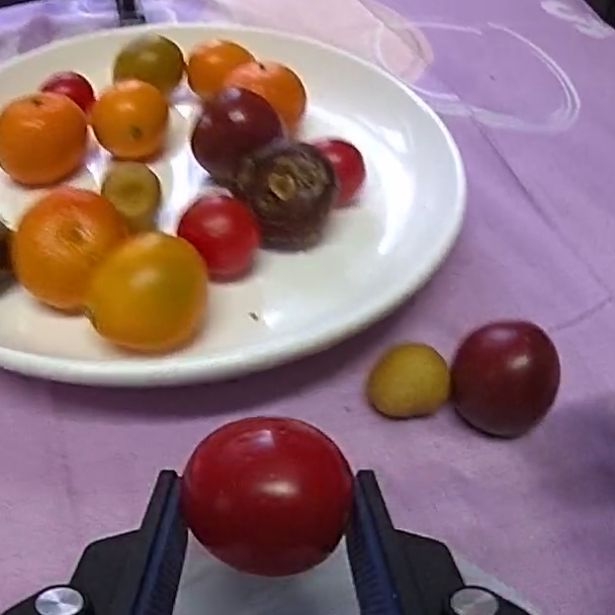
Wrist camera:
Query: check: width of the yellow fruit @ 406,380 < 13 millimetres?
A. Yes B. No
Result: B.
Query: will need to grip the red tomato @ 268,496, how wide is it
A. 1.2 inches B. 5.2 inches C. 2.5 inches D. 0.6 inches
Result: A.
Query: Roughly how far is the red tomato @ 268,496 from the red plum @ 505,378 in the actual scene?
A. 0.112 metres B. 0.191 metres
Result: A.
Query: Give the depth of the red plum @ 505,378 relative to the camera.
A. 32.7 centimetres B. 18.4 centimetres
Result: B.
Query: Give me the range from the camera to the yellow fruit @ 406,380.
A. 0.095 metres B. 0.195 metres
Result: B.
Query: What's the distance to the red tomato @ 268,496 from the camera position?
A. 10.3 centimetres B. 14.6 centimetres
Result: A.
